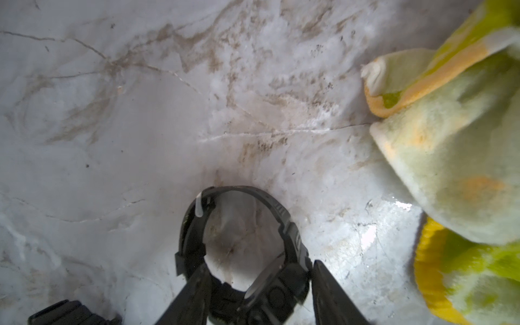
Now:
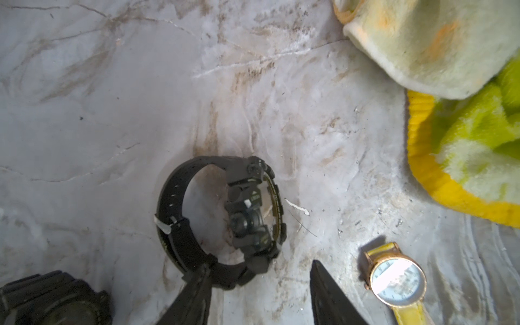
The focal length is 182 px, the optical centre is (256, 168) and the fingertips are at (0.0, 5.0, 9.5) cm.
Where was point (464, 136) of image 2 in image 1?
[478, 271]
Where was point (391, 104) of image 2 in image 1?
[408, 203]
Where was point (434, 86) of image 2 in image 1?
[458, 229]
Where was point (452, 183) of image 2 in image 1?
[452, 310]
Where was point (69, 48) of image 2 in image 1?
[69, 89]
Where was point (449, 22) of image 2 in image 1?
[494, 179]
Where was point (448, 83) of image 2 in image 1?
[474, 233]
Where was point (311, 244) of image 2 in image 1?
[303, 317]
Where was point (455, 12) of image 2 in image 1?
[505, 172]
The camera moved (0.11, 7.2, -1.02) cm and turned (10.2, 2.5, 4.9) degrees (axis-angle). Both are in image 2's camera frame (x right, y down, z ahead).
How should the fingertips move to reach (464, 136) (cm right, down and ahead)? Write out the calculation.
Match in image 1: (478, 271)
Lens distortion: small
With the camera's turn undone = (478, 271) rotated by (-10.2, -2.5, -4.9) degrees = (492, 290)
Shift in y = 290 - 136 = 154 px
Pixels from centre = 290 - 168 = 122 px
Depth = (focal length * move down - pixels from centre * move ahead) / shift = (182 * 7.2 - 122 * (-1.02)) / 154 = (1310.4 - (-124.44)) / 154 = 1434.84 / 154 = 9.3 cm
Right of the camera = (x - centre x) * depth / focal length = (464 - 256) * 9.3 / 182 = 10.6 cm
Down from the camera = (y - centre y) * depth / focal length = (136 - 168) * 9.3 / 182 = -1.6 cm
Offset = (right, down, depth) - fingertips = (10.6, -1.6, 9.3) - (0.0, 5.0, 9.5) = (10.6, -6.6, -0.2) cm
If I closed now, would that point be between the fingertips? no
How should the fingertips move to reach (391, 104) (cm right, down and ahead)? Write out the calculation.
Match in image 1: (408, 203)
Lens distortion: small
With the camera's turn undone = (408, 203) rotated by (-10.2, -2.5, -4.9) degrees = (405, 223)
Shift in y = 223 - 104 = 119 px
Pixels from centre = 223 - 168 = 55 px
Depth = (focal length * move down - pixels from centre * move ahead) / shift = (182 * 7.2 - 55 * (-1.02)) / 119 = (1310.4 - (-56.1)) / 119 = 1366.5 / 119 = 11.5 cm
Right of the camera ~ 8.5 cm
Down from the camera ~ -3.8 cm
Offset = (right, down, depth) - fingertips = (8.5, -3.8, 11.5) - (0.0, 5.0, 9.5) = (8.5, -8.8, 2.0) cm
If I closed now, would that point be between the fingertips? no
